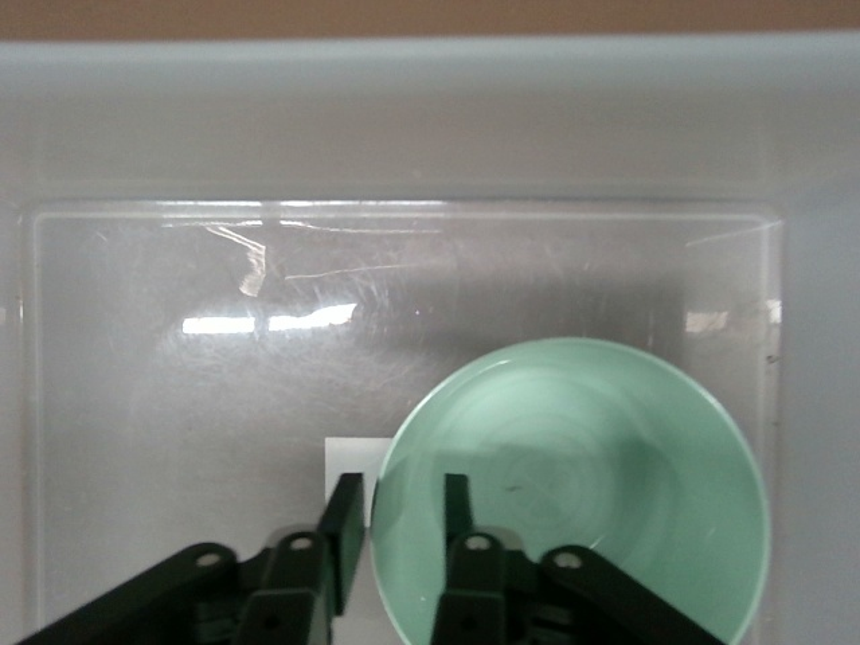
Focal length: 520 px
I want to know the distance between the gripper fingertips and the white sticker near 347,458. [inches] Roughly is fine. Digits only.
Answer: 2
